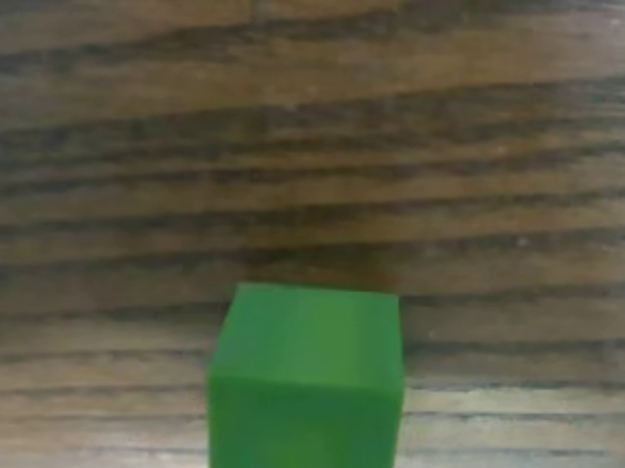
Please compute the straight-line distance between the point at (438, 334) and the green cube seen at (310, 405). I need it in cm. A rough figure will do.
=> It comes to 3 cm.
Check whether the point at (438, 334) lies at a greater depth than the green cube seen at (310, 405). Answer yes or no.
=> Yes.
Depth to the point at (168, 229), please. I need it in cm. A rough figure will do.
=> Roughly 11 cm.
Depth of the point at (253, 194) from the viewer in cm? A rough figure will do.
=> Roughly 11 cm from the viewpoint.
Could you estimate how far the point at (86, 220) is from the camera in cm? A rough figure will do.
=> About 11 cm from the camera.
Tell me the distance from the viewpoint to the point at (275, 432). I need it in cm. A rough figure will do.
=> Depth: 9 cm.
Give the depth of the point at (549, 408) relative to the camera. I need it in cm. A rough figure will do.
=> Somewhere near 12 cm.
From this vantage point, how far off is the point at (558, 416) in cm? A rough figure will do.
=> That's 12 cm.
